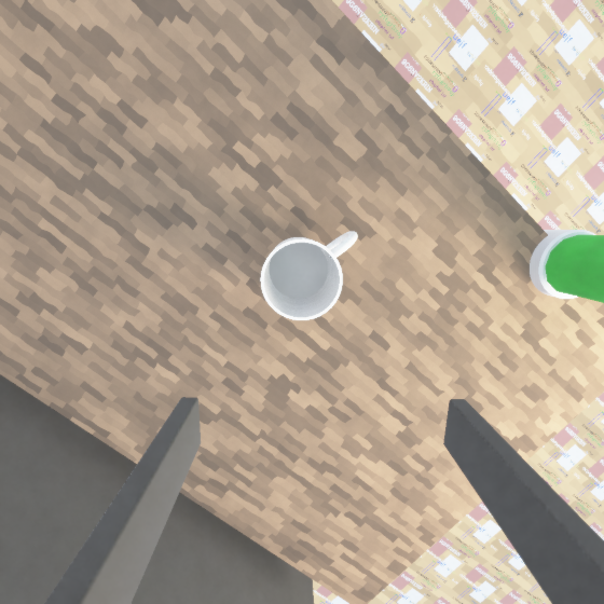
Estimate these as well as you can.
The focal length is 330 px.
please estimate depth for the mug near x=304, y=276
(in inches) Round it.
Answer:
17
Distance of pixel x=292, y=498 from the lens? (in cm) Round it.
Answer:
50
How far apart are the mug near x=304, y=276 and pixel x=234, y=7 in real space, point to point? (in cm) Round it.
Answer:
31
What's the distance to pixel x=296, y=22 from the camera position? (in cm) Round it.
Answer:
37
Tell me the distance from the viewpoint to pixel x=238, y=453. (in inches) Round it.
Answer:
19
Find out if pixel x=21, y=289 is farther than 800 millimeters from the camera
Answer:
no
